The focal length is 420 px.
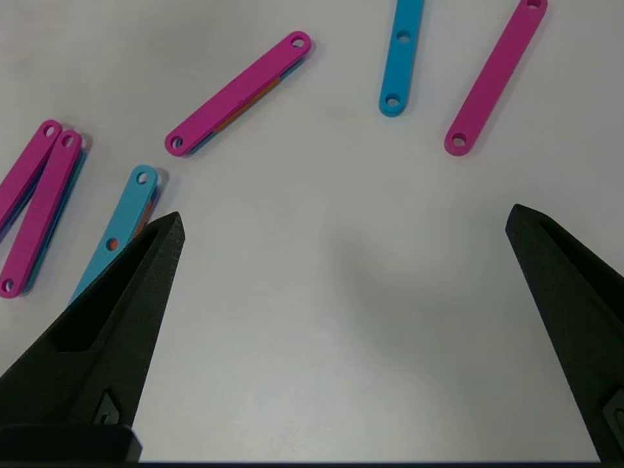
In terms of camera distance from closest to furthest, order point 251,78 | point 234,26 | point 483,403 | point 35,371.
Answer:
1. point 35,371
2. point 483,403
3. point 251,78
4. point 234,26

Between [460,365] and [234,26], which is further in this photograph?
[234,26]

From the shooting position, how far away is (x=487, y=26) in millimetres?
293

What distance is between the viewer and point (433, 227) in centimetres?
26.3

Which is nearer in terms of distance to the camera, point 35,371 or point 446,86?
point 35,371

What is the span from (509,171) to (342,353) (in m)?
0.154

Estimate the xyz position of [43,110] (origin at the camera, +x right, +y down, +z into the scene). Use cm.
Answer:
(-21.7, -10.0, 34.2)

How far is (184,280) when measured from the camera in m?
0.283

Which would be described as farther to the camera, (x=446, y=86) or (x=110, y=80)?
(x=110, y=80)

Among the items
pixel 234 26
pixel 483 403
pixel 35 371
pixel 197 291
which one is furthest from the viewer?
pixel 234 26

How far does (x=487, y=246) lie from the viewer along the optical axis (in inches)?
10.04

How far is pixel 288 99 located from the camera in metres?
0.305

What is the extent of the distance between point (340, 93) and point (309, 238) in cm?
10.7

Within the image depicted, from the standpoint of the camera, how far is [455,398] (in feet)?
0.774

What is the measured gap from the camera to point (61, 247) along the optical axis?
30.6cm

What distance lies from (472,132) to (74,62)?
318mm

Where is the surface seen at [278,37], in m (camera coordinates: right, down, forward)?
(-0.025, -0.148, 0.320)

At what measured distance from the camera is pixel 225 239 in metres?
0.286

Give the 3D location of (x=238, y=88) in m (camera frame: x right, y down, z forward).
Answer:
(-0.052, -0.102, 0.300)

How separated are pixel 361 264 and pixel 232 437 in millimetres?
130

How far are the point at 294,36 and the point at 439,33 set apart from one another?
0.102 meters

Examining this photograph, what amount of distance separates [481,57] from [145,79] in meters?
0.250

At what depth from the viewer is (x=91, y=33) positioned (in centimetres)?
35.4
